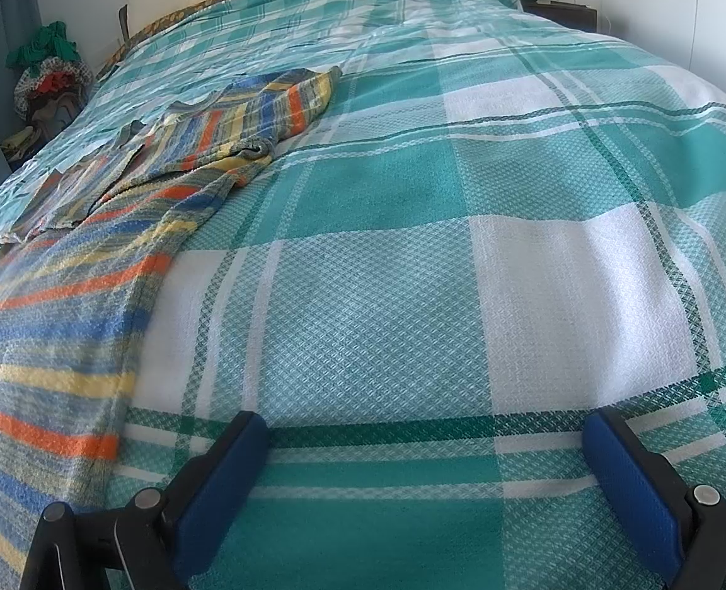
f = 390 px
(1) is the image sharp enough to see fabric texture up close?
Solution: Yes, the weave in the foreground is clearly visible.
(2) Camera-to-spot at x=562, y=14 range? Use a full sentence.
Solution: The distance from the camera to the spot at x=562, y=14 is 103.8 centimeters.
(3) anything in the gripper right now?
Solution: No, the jaws are open with nothing held between them.
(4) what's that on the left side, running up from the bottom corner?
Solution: a multicoloured striped cloth, maybe a garment
